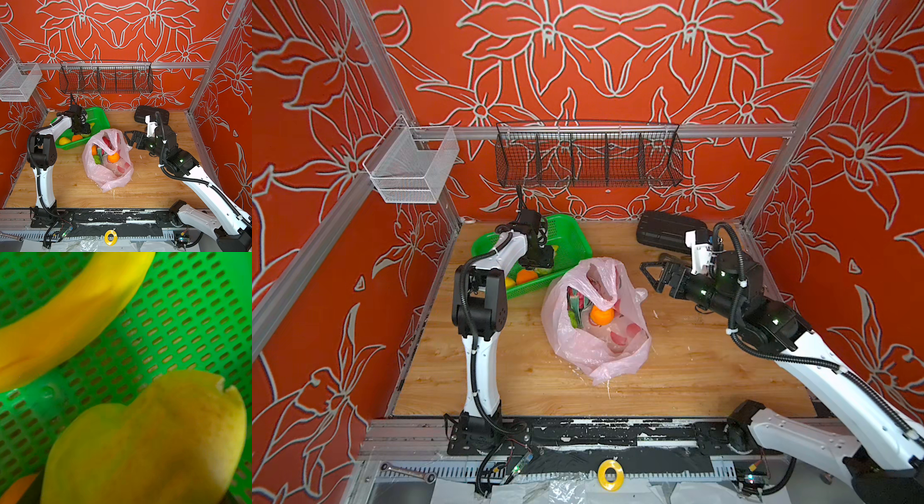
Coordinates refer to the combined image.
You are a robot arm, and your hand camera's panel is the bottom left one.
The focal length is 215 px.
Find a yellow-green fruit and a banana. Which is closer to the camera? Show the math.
Yellow-green fruit: at (142, 461), depth ≈ 6.2 cm
Banana: at (20, 345), depth ≈ 10.4 cm
Depths: 6.2 < 10.4
Answer: yellow-green fruit
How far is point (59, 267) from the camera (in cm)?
13.3
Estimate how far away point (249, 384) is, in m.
0.15
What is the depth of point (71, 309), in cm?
10.6
